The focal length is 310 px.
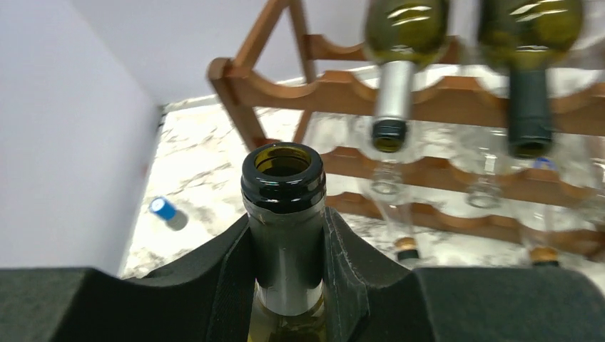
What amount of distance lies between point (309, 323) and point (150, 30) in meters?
0.605

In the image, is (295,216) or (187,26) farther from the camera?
(187,26)

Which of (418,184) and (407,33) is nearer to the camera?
(407,33)

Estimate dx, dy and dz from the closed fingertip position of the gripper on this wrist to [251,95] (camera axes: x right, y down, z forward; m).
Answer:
(-0.044, -0.094, 0.147)

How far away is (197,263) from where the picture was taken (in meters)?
0.080

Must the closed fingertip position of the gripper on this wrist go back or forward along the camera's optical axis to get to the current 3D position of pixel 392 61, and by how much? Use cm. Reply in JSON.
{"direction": "forward", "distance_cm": 9.7}

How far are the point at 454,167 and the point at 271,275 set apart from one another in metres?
0.263

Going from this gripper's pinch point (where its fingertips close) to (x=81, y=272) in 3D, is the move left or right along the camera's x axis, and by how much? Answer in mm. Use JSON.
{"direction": "left", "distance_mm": 18}

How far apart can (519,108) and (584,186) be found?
0.493ft

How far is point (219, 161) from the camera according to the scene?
0.576 meters

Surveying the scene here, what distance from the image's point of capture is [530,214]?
0.365 m

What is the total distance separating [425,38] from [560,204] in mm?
215

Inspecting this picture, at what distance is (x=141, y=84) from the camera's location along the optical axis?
65.7cm

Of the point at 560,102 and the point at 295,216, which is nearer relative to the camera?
the point at 295,216

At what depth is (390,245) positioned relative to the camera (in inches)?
17.07

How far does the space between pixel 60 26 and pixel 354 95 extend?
518 mm

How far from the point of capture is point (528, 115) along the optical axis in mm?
200

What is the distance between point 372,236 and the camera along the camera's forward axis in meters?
0.445

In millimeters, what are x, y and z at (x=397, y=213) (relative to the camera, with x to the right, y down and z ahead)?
(117, 49, 393)

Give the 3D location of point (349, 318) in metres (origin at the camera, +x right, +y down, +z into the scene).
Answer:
(0.010, 0.032, 0.069)

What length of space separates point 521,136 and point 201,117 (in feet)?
1.919

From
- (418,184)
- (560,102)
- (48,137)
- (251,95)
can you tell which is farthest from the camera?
(48,137)

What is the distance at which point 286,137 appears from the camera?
57.4 centimetres

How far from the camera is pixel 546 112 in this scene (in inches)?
7.83

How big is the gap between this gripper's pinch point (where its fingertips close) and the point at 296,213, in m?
0.044

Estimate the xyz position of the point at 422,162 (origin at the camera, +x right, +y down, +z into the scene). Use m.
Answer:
(0.124, -0.013, 0.325)

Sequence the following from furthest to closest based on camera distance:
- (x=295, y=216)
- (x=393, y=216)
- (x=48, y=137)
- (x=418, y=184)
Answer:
(x=48, y=137) → (x=393, y=216) → (x=418, y=184) → (x=295, y=216)
